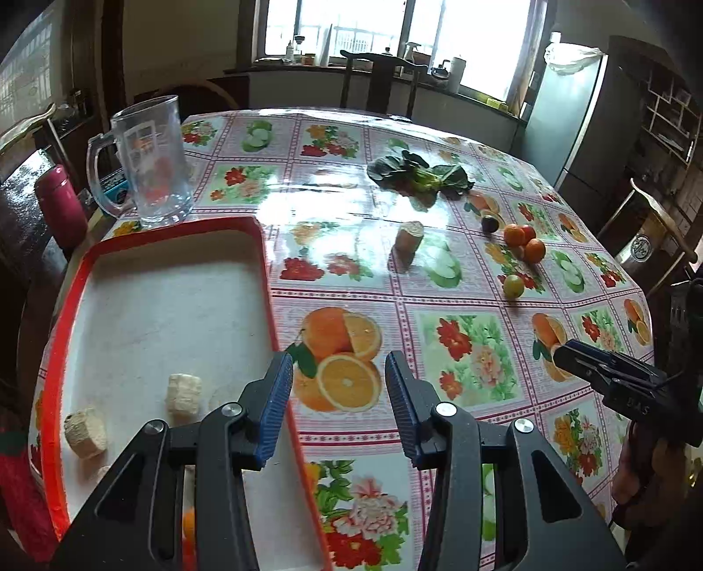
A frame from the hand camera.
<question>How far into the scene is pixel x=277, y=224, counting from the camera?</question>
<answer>29.9 cm.</answer>
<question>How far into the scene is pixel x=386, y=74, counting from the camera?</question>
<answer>108.6 cm.</answer>
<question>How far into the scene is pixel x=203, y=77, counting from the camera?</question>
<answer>107.8 cm.</answer>
